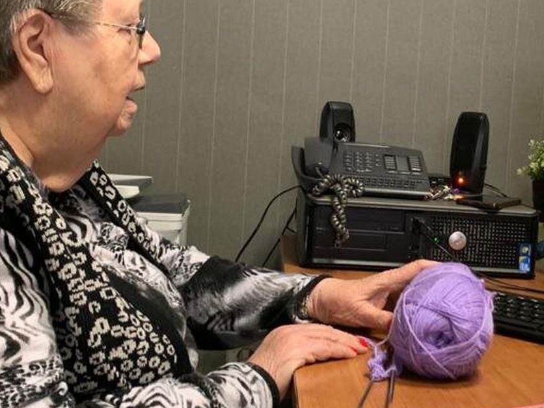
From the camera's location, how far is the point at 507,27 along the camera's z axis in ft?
8.05

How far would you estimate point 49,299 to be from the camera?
1061mm

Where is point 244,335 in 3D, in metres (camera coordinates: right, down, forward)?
(-0.04, 0.22, 1.63)

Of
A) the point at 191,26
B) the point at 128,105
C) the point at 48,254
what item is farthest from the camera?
the point at 191,26

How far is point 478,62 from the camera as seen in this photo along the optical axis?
2459mm

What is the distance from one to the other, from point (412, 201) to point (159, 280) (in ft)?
2.34

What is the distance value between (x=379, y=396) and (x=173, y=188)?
137cm

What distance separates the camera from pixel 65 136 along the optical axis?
1191mm

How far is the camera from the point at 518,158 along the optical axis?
249 centimetres

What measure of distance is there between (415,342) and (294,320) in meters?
0.40

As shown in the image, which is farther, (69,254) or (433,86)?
(433,86)

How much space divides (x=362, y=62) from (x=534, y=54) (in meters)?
0.44

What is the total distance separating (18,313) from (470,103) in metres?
1.72

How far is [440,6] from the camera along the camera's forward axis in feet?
8.01

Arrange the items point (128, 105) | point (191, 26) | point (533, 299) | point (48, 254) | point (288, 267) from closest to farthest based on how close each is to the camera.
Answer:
point (48, 254) → point (128, 105) → point (533, 299) → point (288, 267) → point (191, 26)

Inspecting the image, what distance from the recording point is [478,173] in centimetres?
222

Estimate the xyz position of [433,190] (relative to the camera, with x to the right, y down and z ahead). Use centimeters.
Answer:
(36, -3, 216)

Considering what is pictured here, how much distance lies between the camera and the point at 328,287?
154 cm

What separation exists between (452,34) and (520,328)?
3.81ft

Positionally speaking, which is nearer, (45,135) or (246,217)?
(45,135)

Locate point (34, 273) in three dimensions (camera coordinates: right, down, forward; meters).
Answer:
(-0.25, 0.07, 1.04)

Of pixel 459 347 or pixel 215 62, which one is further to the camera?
pixel 215 62

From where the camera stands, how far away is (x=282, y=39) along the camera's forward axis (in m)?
2.42
